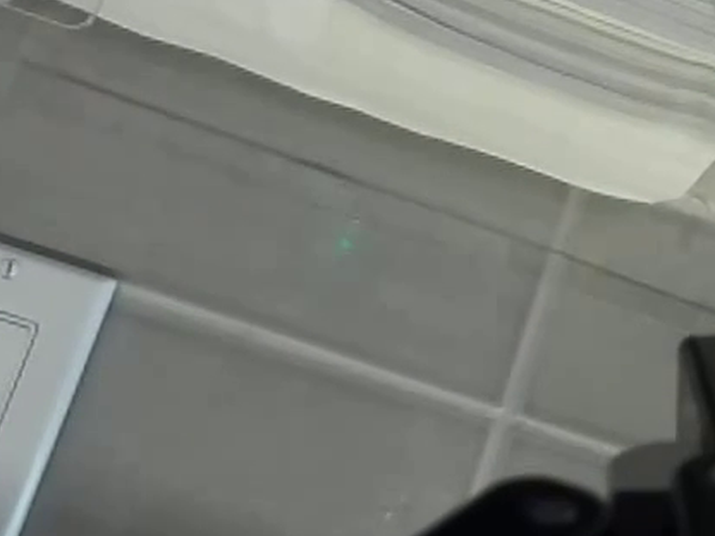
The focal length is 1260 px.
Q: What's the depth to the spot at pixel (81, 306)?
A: roughly 47.2 centimeters
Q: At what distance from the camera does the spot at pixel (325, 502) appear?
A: roughly 46.7 centimeters
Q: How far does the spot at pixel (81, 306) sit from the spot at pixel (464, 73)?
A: roughly 17.2 centimeters
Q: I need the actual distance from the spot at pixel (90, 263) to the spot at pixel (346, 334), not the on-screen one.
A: roughly 9.5 centimeters
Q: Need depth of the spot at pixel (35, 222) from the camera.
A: roughly 48.1 centimeters
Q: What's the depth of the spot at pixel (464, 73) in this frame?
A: roughly 38.8 centimeters
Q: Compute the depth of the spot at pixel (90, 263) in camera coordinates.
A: roughly 47.9 centimeters
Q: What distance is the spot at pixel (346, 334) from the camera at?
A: roughly 47.8 centimeters
